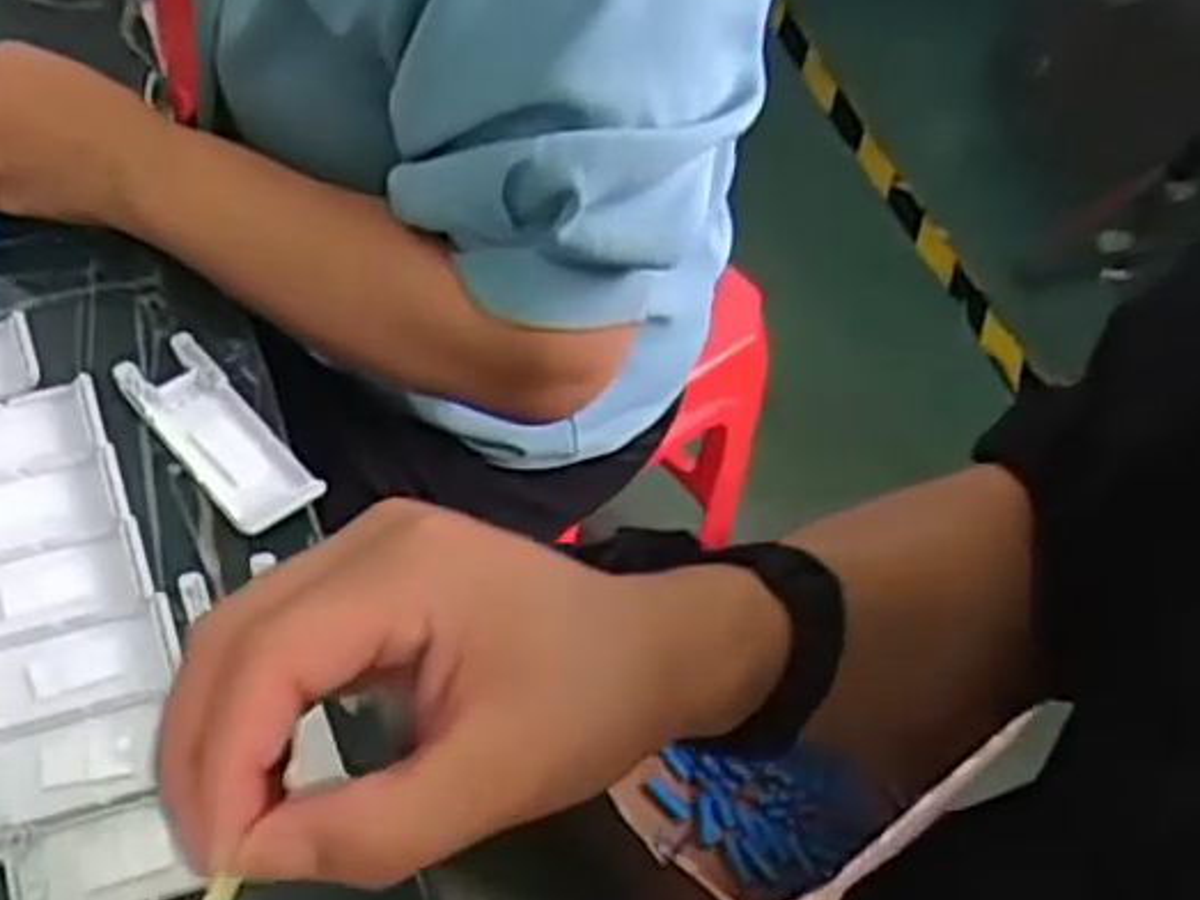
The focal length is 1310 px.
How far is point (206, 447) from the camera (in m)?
0.56
